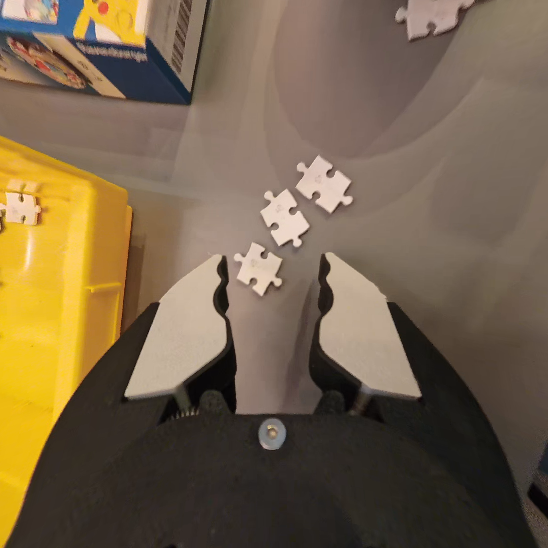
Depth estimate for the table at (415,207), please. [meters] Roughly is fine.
The depth is 0.14 m.
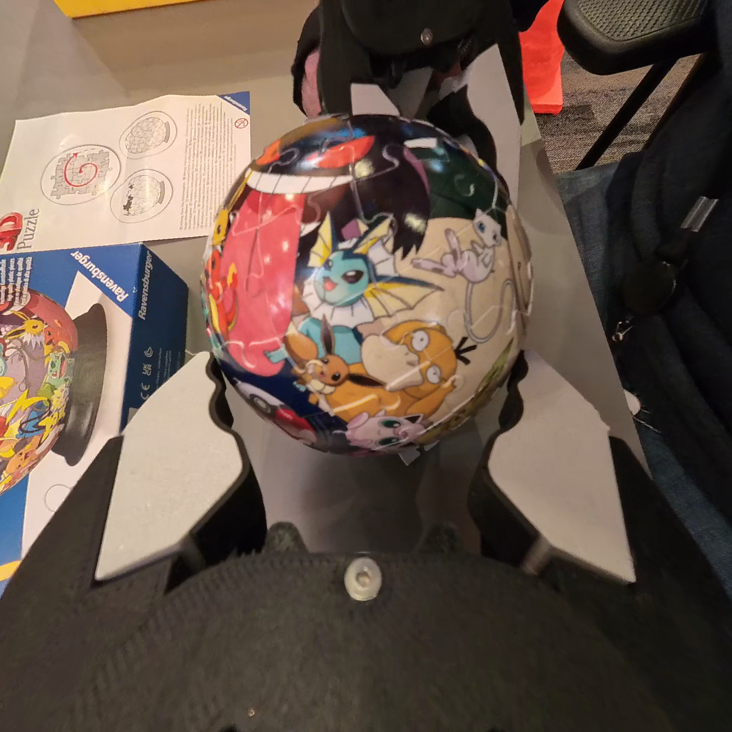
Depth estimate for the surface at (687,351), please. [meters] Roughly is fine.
The depth is 0.17 m.
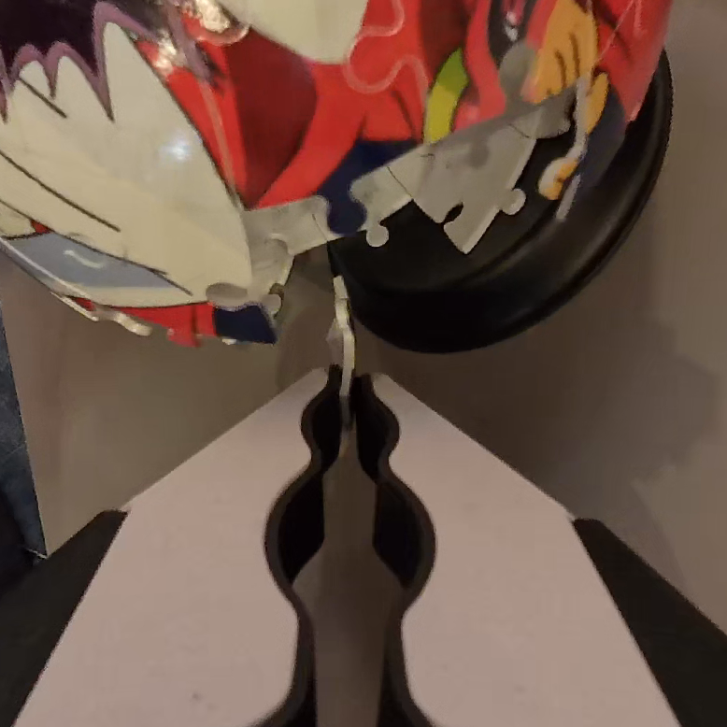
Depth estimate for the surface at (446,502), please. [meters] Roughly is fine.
The depth is 0.10 m.
